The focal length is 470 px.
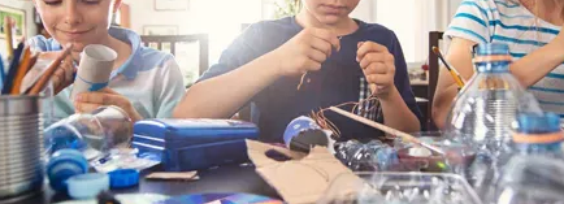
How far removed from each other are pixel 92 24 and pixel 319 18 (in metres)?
0.51

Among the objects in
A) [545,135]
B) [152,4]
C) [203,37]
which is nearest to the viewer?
[545,135]

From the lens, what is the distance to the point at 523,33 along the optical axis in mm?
1079

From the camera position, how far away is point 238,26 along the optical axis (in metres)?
4.79

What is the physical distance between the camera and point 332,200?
0.35 m

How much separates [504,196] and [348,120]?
0.78 metres

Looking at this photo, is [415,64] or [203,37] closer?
[203,37]

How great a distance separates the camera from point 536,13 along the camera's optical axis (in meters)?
1.08

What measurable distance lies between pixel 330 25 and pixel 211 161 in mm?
642

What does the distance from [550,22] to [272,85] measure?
687mm

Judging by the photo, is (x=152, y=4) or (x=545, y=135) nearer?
(x=545, y=135)

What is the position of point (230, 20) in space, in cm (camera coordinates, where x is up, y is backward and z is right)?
(81, -482, -50)

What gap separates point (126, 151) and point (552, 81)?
3.18ft

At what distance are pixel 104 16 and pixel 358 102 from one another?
2.01 ft

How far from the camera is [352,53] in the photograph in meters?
1.14

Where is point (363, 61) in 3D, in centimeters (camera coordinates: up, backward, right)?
(8, -88, 15)

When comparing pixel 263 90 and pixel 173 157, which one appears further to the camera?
pixel 263 90

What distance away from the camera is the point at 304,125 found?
26.0 inches

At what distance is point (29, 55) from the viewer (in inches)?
18.7

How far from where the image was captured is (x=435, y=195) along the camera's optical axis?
378mm

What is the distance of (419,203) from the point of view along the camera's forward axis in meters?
0.36

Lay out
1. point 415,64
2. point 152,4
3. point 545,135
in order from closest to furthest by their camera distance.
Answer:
point 545,135, point 415,64, point 152,4

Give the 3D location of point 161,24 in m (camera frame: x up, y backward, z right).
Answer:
(0.77, -4.89, -1.18)
